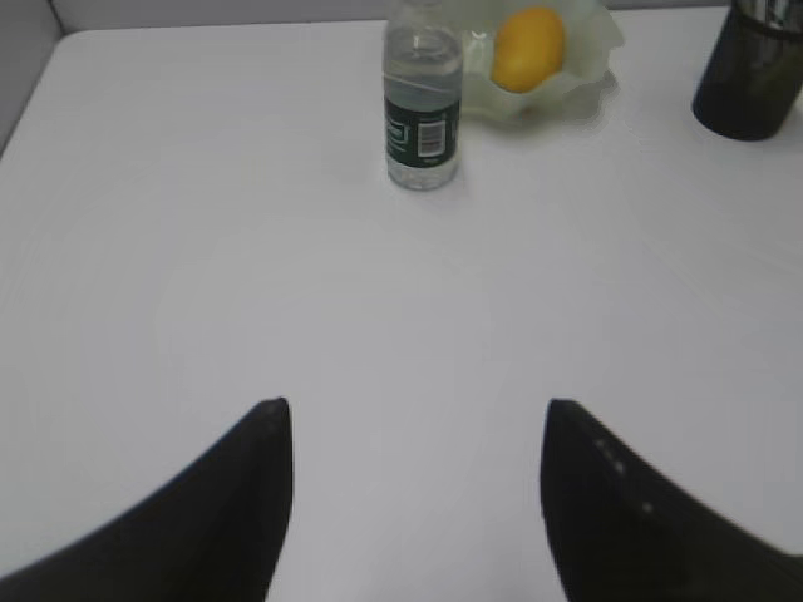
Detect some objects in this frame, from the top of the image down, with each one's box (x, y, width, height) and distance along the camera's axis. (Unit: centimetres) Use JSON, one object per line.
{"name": "clear plastic water bottle", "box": [384, 0, 79, 191], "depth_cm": 42.7}
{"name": "white bowl", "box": [448, 0, 177, 122], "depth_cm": 59.0}
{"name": "black cylindrical container", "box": [693, 0, 110, 140], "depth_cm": 51.4}
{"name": "orange fruit", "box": [491, 6, 74, 87], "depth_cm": 55.5}

